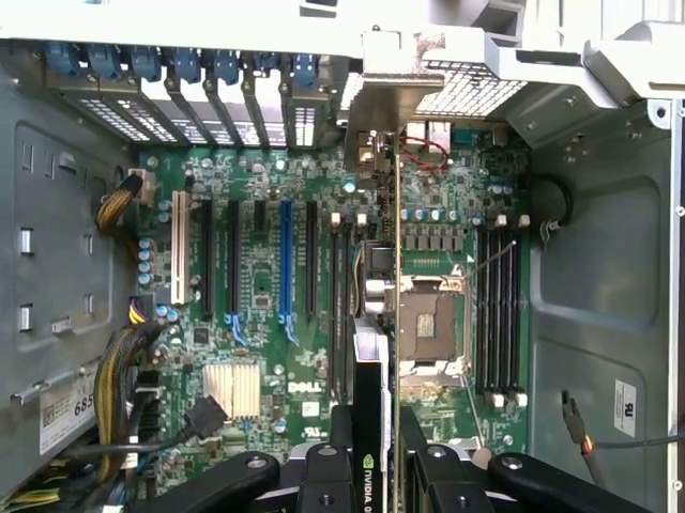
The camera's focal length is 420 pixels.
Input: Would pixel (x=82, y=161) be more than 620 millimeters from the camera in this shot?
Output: No
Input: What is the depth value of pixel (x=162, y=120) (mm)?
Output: It's 274 millimeters away.
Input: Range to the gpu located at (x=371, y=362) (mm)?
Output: It's about 122 millimeters away.
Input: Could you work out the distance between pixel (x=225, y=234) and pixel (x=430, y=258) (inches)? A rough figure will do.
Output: It's about 7 inches.
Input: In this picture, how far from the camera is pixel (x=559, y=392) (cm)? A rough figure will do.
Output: Its depth is about 32 centimeters.
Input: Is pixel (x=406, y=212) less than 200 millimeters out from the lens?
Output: No
